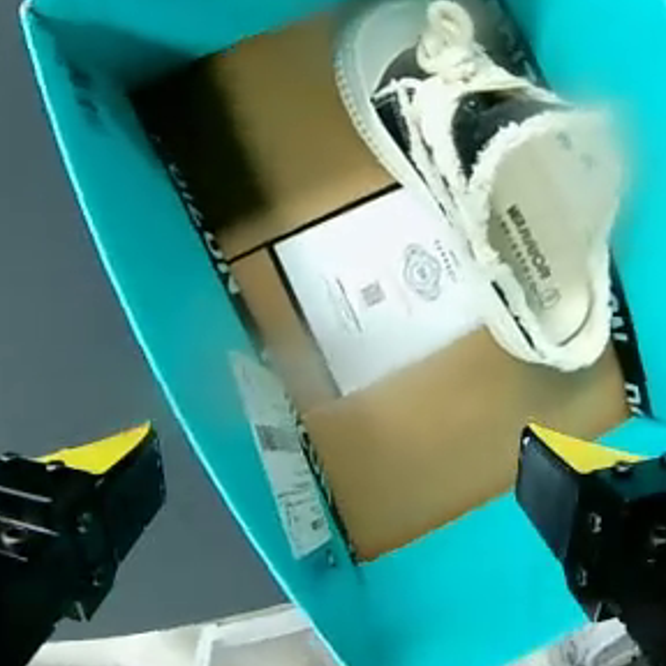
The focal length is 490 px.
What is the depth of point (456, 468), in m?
0.34
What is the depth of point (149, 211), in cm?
22.1
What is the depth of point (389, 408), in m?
0.33
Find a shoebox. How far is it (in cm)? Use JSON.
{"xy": [371, 496], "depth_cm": 32.9}
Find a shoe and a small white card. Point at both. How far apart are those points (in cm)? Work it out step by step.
Shoe: pixel (519, 167), depth ≈ 29.2 cm
Small white card: pixel (380, 271), depth ≈ 33.1 cm
Offset across the image ≈ 10.9 cm
Depth offset = 33.1 − 29.2 = 3.9 cm
Straight-line distance = √(offset across the image² + depth offset²) = √(10.9² + 3.9²) = 11.6 cm
